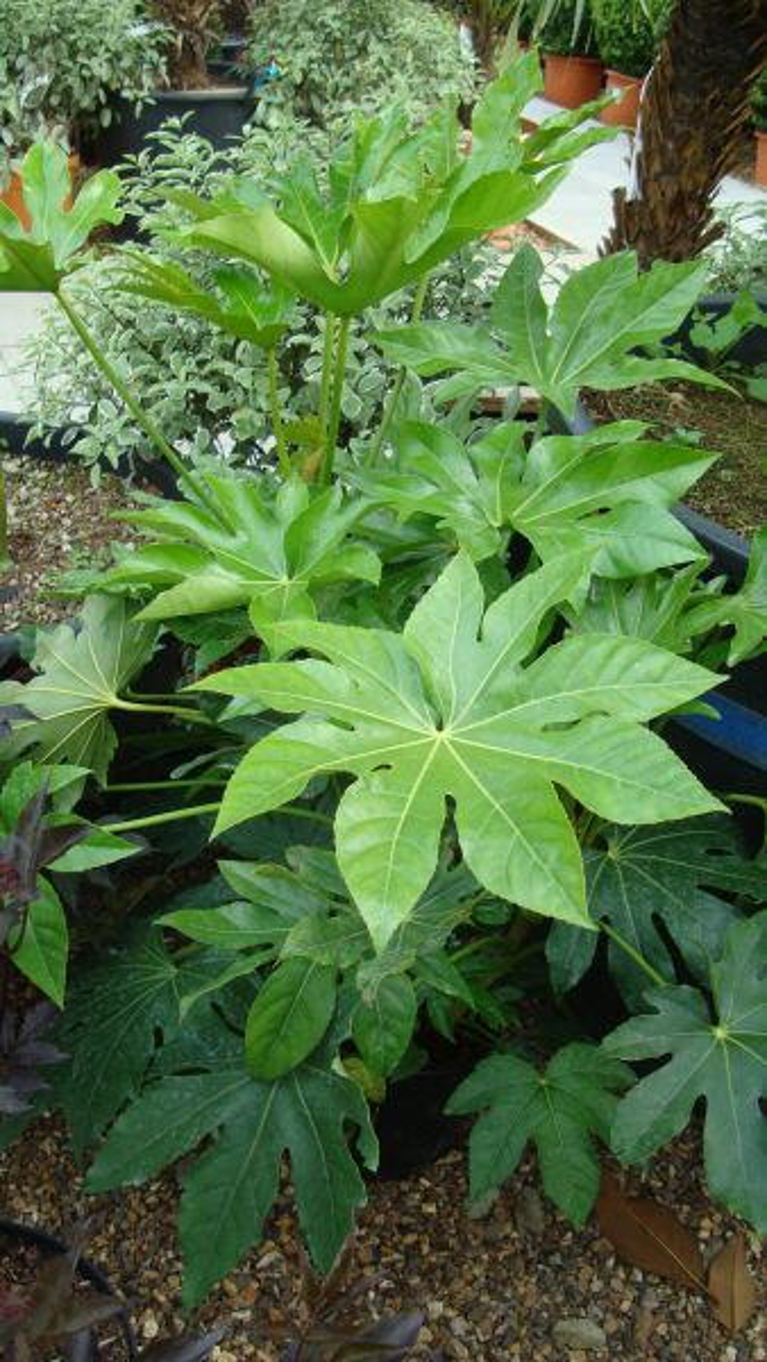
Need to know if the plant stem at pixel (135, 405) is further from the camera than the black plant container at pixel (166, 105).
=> No.
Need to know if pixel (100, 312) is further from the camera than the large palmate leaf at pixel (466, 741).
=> Yes.
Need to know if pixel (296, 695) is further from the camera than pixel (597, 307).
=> No.
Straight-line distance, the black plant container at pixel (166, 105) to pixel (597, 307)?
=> ~8.7 feet.
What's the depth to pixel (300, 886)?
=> ~4.7 feet.
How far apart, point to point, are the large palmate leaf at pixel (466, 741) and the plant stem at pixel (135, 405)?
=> ~1.6 feet.
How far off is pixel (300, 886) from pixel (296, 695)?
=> ~0.8 feet.
